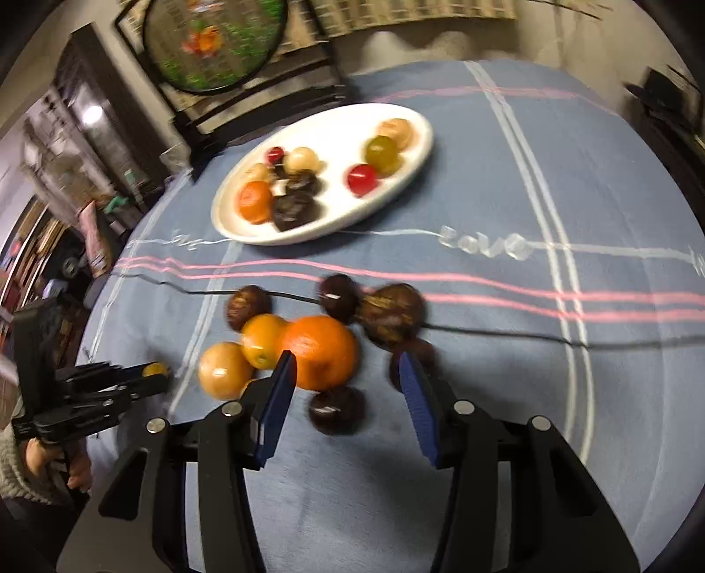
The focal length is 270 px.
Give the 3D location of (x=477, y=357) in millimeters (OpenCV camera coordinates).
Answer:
(75, 41, 142)

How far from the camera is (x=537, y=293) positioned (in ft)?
0.469

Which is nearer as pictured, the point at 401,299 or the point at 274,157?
the point at 401,299

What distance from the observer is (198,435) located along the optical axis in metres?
0.064

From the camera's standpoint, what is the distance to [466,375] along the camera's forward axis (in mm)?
139

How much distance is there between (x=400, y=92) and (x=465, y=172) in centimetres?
24.3

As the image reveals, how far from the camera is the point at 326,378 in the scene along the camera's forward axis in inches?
5.71

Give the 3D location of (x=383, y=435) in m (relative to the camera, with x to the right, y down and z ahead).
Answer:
(0.020, 0.085, 0.139)

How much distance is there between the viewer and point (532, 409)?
0.368ft

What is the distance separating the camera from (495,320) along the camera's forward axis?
146 mm

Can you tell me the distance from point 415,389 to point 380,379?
0.073 meters

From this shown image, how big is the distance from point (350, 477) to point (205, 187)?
478mm

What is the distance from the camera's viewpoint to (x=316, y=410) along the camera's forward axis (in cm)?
14.1

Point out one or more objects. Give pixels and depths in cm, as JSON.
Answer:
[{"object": "dark fruit", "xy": [336, 410], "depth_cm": 13.7}, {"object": "orange tangerine", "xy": [319, 352], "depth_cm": 14.1}, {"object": "yellow-orange fruit", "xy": [261, 346], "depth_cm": 16.1}]

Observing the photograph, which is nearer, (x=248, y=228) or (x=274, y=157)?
(x=248, y=228)

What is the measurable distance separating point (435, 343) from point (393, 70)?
55.0 centimetres

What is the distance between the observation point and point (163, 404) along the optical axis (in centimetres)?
20.1
